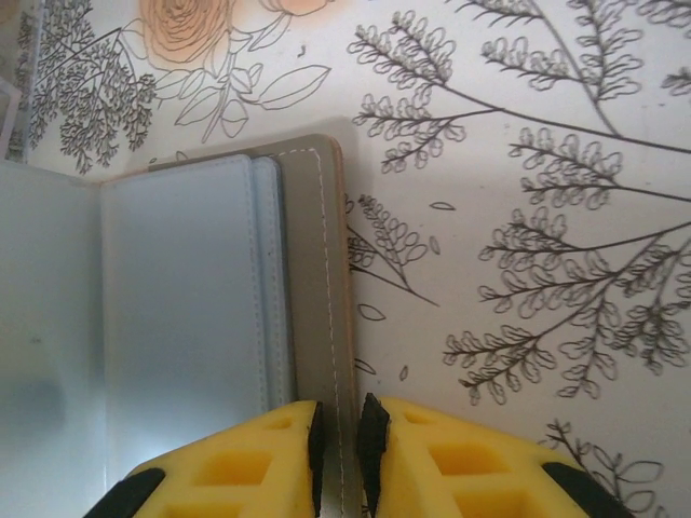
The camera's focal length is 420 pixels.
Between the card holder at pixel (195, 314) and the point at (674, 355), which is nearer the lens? It looks like the point at (674, 355) is nearer.
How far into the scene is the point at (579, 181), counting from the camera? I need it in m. The depth is 0.074 metres.
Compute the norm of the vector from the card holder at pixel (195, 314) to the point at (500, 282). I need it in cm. I get 6.8 centimetres.
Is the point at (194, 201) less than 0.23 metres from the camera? yep
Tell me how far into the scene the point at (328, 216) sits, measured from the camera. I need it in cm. 9.0 centimetres or so.
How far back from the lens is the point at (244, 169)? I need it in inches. Somewhere near 3.7 inches.
